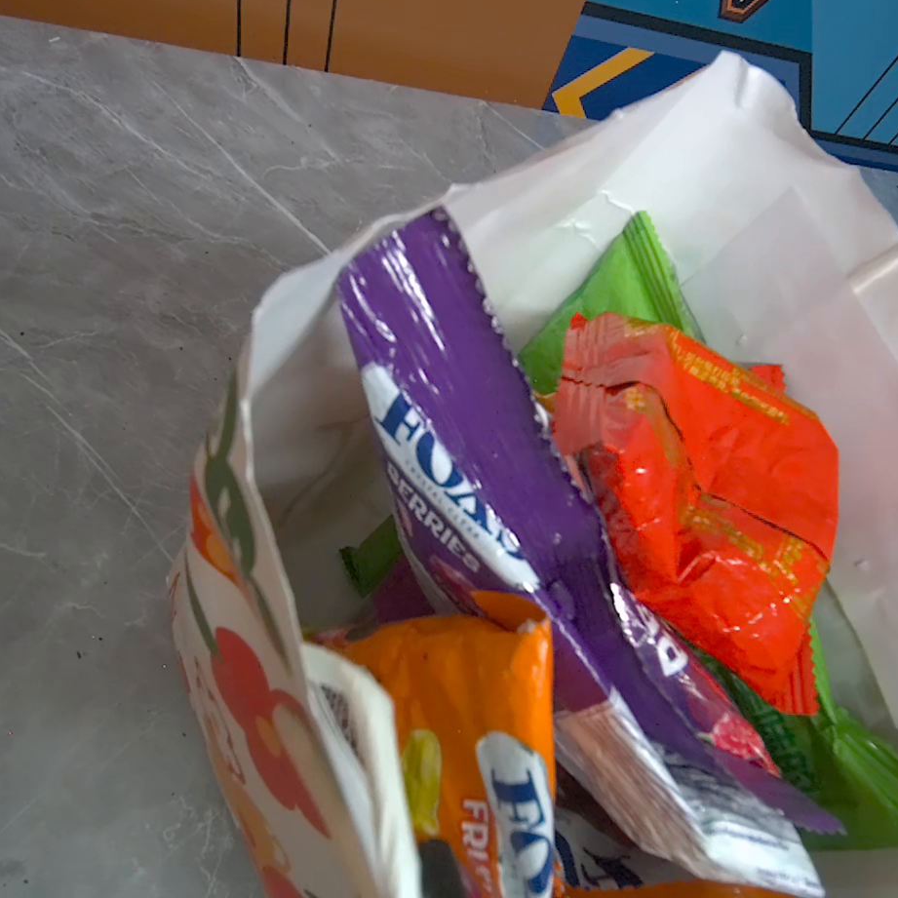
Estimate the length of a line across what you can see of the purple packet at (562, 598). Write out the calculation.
Real span ≈ 12.0 cm
Opposite edges: (348, 266), (746, 883)
Apparent span = √((746 − 348)² + (883 − 266)²) = 734 px
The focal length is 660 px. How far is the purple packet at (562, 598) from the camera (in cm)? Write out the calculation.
Distance from the camera = focal length × real span ÷ apparent span = 660 × 12.0 ÷ 734 = 10.8 cm
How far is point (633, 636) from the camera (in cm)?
11.9
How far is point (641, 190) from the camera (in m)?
0.190
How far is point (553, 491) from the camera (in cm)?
11.1
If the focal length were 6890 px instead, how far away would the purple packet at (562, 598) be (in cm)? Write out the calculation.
Distance from the camera = focal length × real span ÷ apparent span = 6890 × 12.0 ÷ 734 = 112.6 cm
